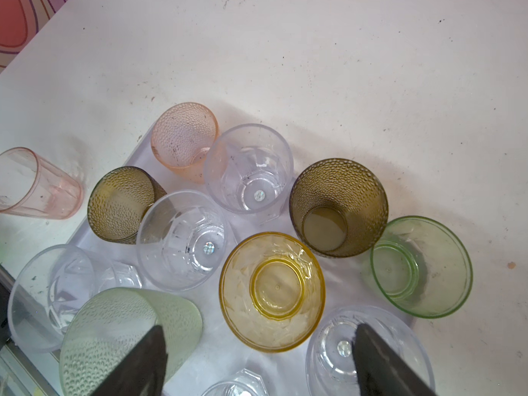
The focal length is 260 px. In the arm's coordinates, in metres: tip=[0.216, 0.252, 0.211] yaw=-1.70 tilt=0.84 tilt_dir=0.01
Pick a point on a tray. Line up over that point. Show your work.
Tray: at (221, 356)
Going straight down, the gripper lands at: (279, 310)
Gap right in the image ≈ -0.063 m
Gap up in the image ≈ -0.042 m
Image right, in the arm's axes = (cos(yaw), sin(yaw)) = (cos(-1.70), sin(-1.70)) = (-0.129, -0.992)
Image up, in the arm's axes = (-sin(yaw), cos(yaw)) = (0.992, -0.129)
Move = gap right · image right + gap up · image up = -0.063 · (-0.129, -0.992) + (-0.042) · (0.992, -0.129) = (-0.034, 0.068) m
Goal = tip + move = (0.216, 0.252) + (-0.034, 0.068) = (0.182, 0.320) m
Distance to move = √((-0.034)² + 0.068²) = 0.076 m
Lined up already (within 0.02 m)? 0.076 ≥ 0.02, so no
